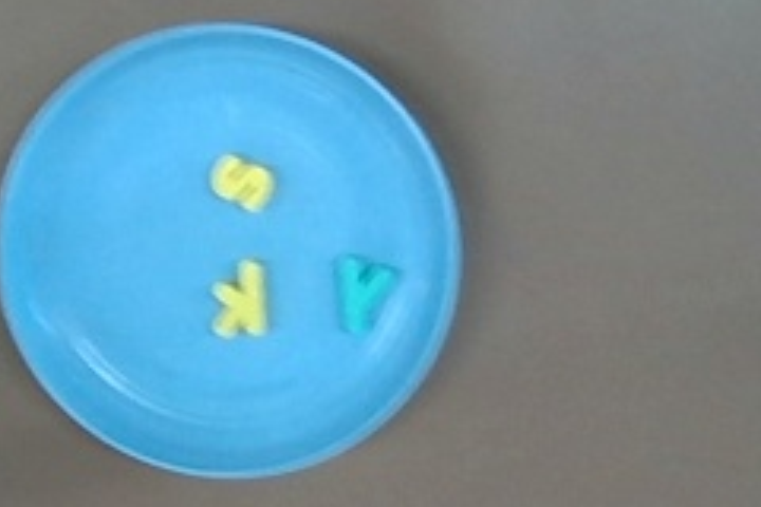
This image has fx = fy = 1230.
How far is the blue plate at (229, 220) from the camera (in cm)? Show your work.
Physical size ≈ 19.8 cm
Opposite edges: (226, 26), (226, 476)
Size in pixels = 476 − 26 = 450 px
Distance = focal length × physical size / size in pixels = 1230 × 19.8 / 450 = 54.1 cm
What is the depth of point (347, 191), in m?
0.537
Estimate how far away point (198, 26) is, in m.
0.503
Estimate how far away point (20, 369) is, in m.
0.567
